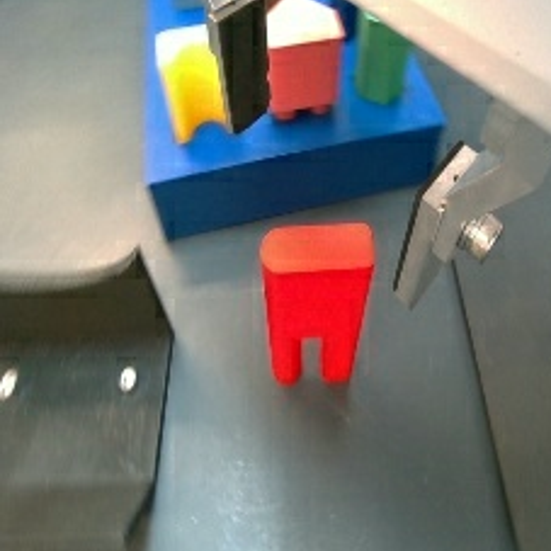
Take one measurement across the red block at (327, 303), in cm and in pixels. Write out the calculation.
Actual size ≈ 4.9 cm
Endpoints: (268, 303), (365, 303)
Apparent size = 365 - 268 = 97 px
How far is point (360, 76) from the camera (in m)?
0.298
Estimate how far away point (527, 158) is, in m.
0.086
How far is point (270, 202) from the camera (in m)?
0.303
